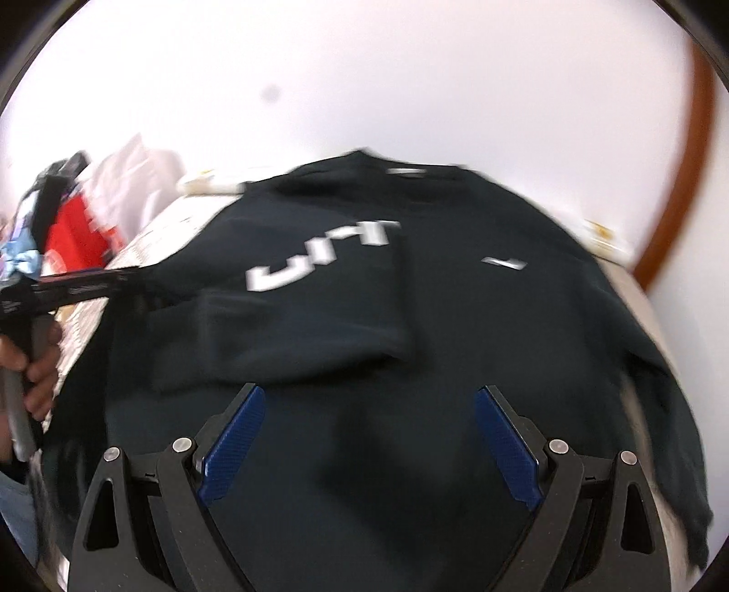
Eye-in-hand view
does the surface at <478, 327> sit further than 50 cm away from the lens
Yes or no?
no
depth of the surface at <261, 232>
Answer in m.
0.314 m
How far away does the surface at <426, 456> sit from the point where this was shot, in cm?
15.5 cm
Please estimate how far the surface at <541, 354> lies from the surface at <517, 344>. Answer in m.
0.027 m
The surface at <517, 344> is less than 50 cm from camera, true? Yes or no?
yes
